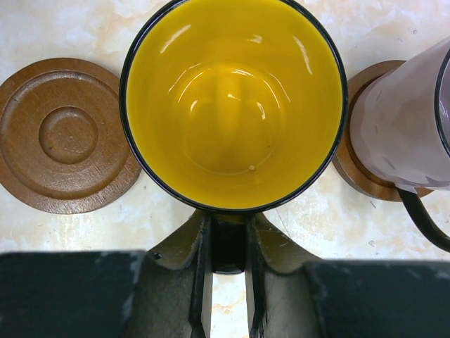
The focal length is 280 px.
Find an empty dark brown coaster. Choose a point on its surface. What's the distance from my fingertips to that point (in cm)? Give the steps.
Where the fingertips would meet: at (230, 205), depth ~ 14.9 cm
Empty dark brown coaster: at (67, 134), depth ~ 19.6 cm
Ahead = object depth - fingertip depth = 19.6 - 14.9 = 4.7 cm
Right of the fingertips ~ -11.7 cm
Down from the fingertips ~ -4.5 cm
Total distance = sqrt(ahead**2 + right**2 + down**2) = sqrt(4.7**2 + (-11.7)**2 + (-4.5)**2) = 13.4 cm
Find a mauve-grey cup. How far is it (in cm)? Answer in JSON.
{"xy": [404, 120], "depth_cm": 14.5}
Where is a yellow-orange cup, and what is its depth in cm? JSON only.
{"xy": [232, 105], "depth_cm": 14.4}
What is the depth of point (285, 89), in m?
0.133
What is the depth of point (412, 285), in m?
0.032
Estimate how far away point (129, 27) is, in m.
0.204
